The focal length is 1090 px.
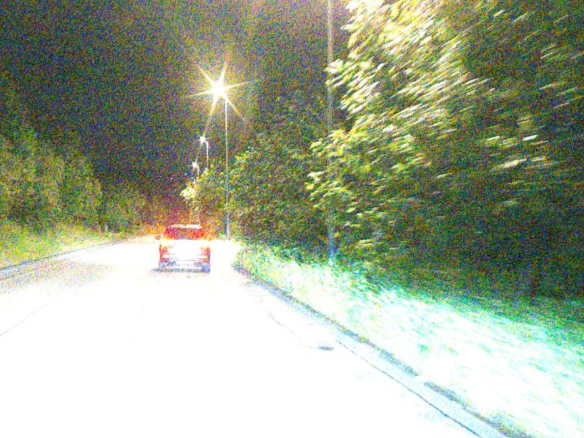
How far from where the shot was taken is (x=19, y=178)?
40.6 metres

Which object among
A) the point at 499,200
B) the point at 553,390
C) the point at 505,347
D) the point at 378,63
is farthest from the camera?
the point at 378,63

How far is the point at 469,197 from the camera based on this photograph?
11144 millimetres

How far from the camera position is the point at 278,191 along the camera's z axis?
1234 inches

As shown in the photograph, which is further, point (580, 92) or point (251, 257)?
point (251, 257)

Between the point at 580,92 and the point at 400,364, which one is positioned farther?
the point at 400,364

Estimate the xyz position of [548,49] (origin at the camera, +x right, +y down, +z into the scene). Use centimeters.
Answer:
(217, -137, 954)

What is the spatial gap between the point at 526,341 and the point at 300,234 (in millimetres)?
20418

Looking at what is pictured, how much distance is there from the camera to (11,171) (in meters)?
37.5

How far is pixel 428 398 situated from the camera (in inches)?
402

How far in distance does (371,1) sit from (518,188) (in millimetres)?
5353

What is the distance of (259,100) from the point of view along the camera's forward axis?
75997 mm

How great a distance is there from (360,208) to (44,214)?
125ft

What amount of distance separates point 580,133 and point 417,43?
439cm

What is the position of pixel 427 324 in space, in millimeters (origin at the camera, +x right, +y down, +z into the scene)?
(1393, 1049, 11506)

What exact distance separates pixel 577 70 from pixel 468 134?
288 cm

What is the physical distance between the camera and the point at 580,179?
8259 mm

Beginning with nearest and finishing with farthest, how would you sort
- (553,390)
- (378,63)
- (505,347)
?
(553,390)
(505,347)
(378,63)

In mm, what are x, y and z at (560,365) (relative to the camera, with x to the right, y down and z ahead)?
(1834, 960, 7709)

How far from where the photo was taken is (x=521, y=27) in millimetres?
10364

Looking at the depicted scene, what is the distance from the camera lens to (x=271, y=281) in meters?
27.3

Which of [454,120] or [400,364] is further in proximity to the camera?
[400,364]

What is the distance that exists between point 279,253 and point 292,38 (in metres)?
38.3
